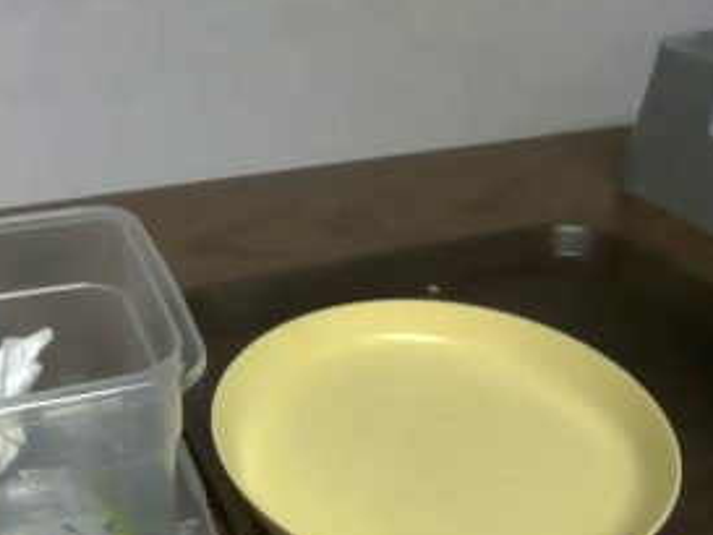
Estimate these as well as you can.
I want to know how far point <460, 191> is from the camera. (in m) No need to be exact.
0.62 m.

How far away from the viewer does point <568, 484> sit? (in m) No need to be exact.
0.35 m.

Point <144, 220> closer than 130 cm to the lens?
Yes.

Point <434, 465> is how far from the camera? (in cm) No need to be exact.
36 cm.

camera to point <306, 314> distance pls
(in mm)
454 mm.

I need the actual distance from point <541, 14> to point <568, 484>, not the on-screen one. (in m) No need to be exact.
0.43 m.

